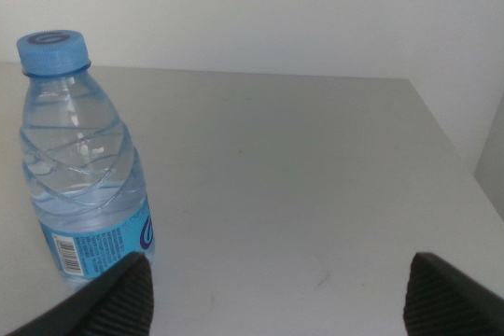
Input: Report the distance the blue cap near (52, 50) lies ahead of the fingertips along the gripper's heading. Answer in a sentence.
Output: The axial distance from the jaws to the blue cap near (52, 50) is 4.2 inches.
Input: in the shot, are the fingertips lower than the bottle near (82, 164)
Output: Yes.
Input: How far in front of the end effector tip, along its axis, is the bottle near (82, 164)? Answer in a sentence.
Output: Along the gripper's pointing direction, the bottle near (82, 164) lies ahead of the fingertips by 4.3 inches.
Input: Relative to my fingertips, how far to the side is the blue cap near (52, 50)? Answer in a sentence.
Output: The side-to-side move that centers the gripper on the blue cap near (52, 50) is 4.1 inches to the left.
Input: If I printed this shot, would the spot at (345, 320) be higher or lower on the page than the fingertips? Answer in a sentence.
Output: In the shot, the spot at (345, 320) appears lower than the fingertips.
